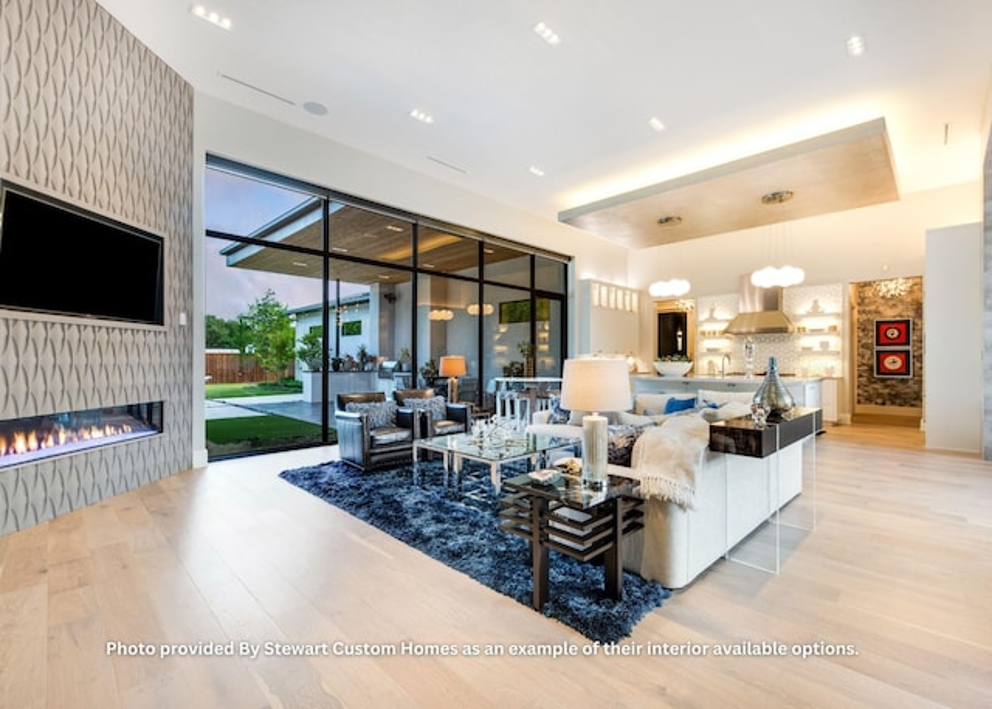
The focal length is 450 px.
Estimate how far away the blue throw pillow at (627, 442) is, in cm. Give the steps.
Opposite edges: (611, 425), (652, 425)
Physical size ≈ 25.2 cm
Apparent size = 652 - 611 = 41 px
Depth = focal length * physical size / apparent size = 450 * 25.2 / 41 = 276.6 cm
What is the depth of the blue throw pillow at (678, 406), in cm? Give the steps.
Opposite edges: (664, 406), (695, 406)
Physical size ≈ 34.4 cm
Apparent size = 695 - 664 = 31 px
Depth = focal length * physical size / apparent size = 450 * 34.4 / 31 = 499.4 cm
